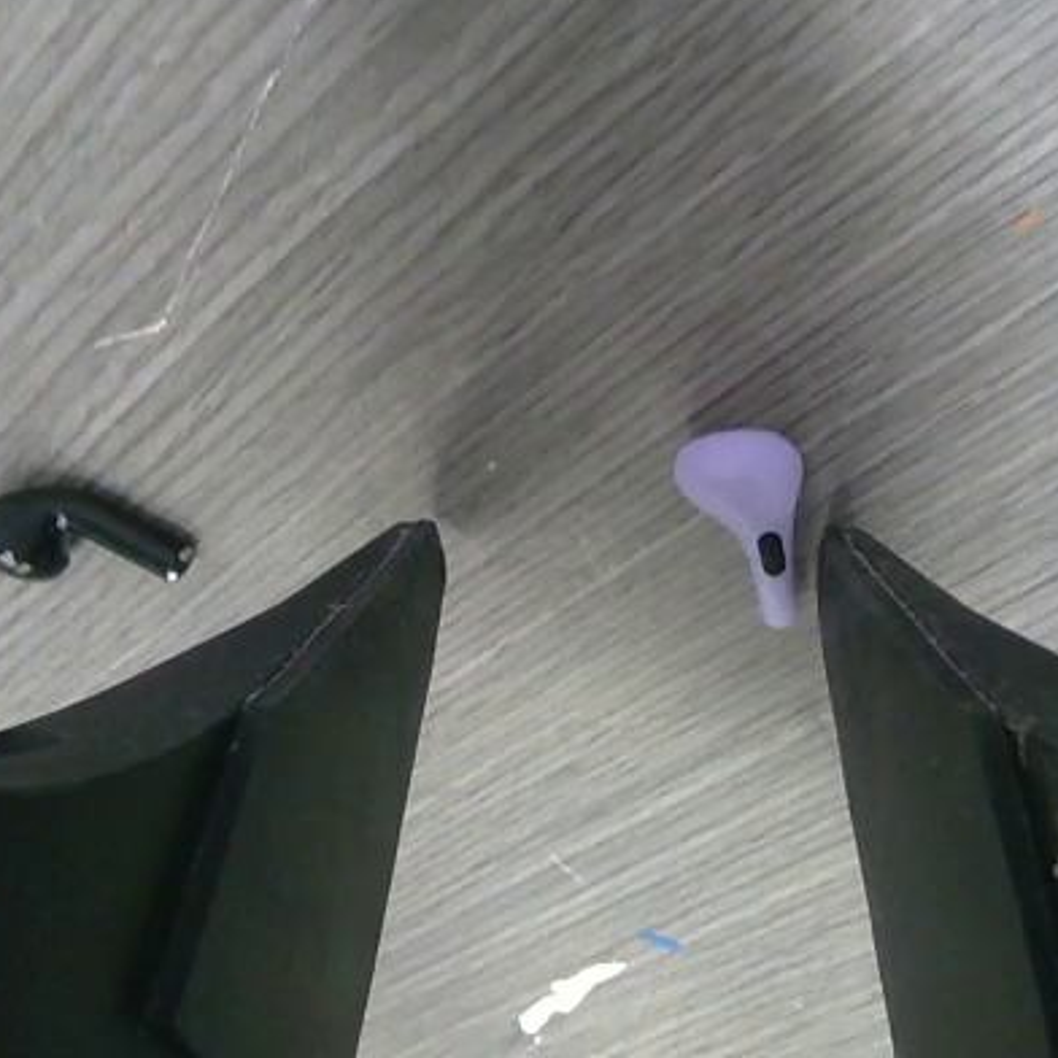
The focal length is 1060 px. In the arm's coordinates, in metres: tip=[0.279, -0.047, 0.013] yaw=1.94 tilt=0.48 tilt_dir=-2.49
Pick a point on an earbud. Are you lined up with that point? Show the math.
Earbud: at (22, 533)
Going straight down, the gripper lands at: (630, 533)
Offset right in the picture ≈ -0.091 m
Offset up in the picture ≈ -0.002 m
Picture right, in the arm's axes = (cos(yaw), sin(yaw)) = (cos(1.94), sin(1.94)) = (-0.361, 0.933)
Picture up, in the arm's axes = (-sin(yaw), cos(yaw)) = (-0.933, -0.361)
Move = offset right × picture right + offset up × picture up = -0.091 × (-0.361, 0.933) + (-0.002) × (-0.933, -0.361) = (0.035, -0.084) m
New position = tip + move = (0.279, -0.047) + (0.035, -0.084) = (0.314, -0.131) m
Length of the move = √(0.035² + (-0.084)²) = 0.091 m
Lined up (within 0.02 m)? 0.091 ≥ 0.02, so no
